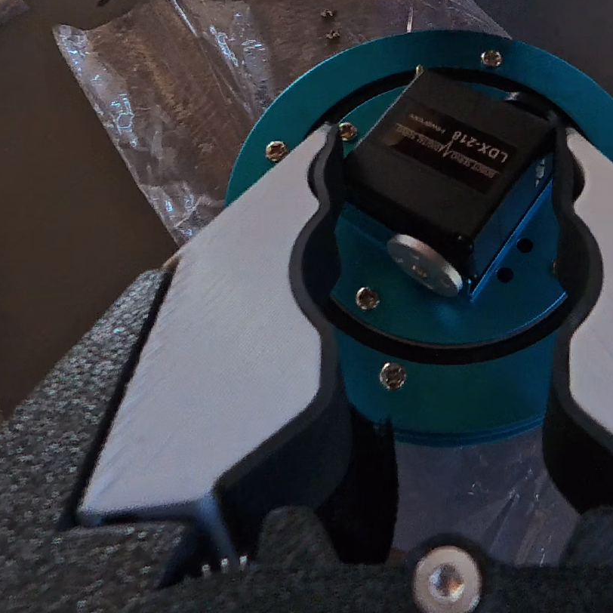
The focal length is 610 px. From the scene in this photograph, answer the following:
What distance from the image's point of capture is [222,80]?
27.7 centimetres

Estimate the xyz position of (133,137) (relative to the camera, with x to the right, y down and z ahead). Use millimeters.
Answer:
(-70, -75, 274)

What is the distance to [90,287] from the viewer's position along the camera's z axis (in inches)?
10.06

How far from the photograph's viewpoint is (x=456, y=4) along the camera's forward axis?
0.882 ft

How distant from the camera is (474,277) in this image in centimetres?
14.4

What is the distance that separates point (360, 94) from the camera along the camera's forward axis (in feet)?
0.582

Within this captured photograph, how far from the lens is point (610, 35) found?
0.817 feet

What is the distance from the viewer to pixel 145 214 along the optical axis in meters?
0.261

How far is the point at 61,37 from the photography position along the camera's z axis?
0.979ft

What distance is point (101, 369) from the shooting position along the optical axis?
0.283ft
